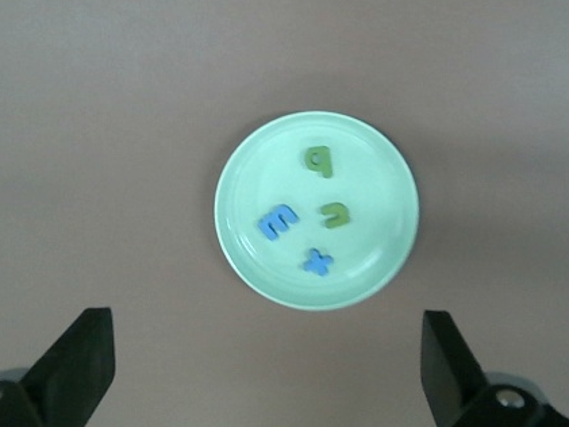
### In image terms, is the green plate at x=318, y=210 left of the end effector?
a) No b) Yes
a) No

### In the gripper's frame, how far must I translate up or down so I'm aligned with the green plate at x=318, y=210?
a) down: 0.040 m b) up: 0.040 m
a) down: 0.040 m

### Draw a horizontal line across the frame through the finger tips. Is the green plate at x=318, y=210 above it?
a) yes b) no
a) yes

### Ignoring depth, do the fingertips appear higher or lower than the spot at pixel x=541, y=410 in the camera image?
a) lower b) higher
b) higher

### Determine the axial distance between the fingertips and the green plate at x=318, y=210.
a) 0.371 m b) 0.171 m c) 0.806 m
a) 0.371 m

